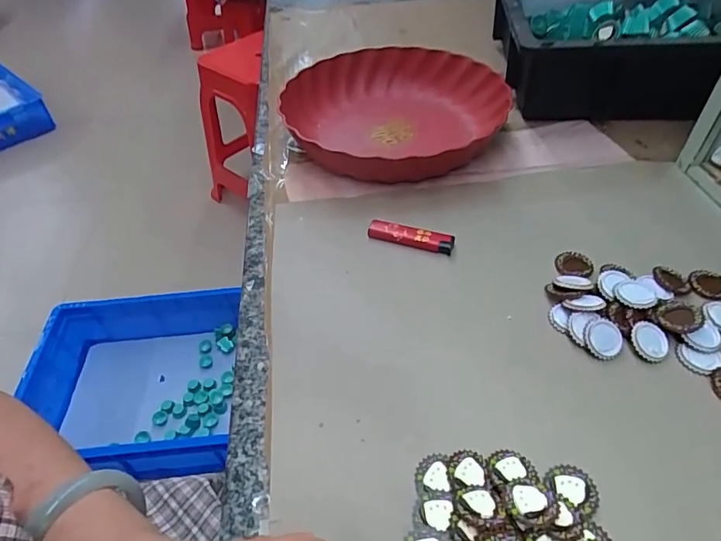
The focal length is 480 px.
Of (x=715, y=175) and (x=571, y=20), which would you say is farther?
(x=571, y=20)

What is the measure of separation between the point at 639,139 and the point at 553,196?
0.557 feet

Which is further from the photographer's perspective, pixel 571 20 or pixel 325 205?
pixel 571 20

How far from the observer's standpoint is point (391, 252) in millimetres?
417

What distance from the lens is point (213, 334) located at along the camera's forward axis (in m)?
1.284

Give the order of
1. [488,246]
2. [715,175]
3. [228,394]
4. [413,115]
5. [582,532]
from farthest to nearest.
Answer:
1. [228,394]
2. [413,115]
3. [715,175]
4. [488,246]
5. [582,532]

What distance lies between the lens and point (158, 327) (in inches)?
50.58

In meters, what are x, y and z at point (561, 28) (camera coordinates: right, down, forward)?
(0.270, -0.325, 0.639)

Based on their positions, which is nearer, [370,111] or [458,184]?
[458,184]

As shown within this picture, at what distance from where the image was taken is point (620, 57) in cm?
51.8

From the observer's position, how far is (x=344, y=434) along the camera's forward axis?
30.5cm

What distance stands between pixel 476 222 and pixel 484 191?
4.9 centimetres

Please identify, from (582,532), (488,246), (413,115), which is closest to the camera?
(582,532)

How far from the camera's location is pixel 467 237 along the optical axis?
431mm

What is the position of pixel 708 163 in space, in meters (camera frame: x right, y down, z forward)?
(0.343, -0.105, 0.470)

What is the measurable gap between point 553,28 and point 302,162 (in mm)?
388

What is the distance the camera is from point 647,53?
1.685ft

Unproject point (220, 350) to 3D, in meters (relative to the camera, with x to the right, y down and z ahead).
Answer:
(-0.366, 0.210, 1.249)

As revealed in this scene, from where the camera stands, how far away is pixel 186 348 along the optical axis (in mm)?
1274

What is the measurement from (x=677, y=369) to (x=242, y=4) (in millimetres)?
2773

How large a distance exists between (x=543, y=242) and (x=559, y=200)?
0.223ft

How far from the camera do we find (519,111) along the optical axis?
1.944 ft

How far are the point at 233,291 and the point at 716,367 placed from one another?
3.380ft
